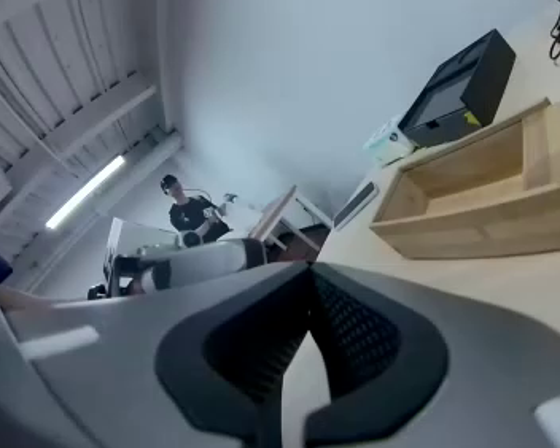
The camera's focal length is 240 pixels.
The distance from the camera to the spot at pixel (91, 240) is 387.6 cm.
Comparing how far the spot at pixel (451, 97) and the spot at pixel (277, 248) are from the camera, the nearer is the spot at pixel (451, 97).
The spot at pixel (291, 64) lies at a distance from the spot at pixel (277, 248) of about 254.1 cm.
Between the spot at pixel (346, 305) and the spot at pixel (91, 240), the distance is 506.3 cm.
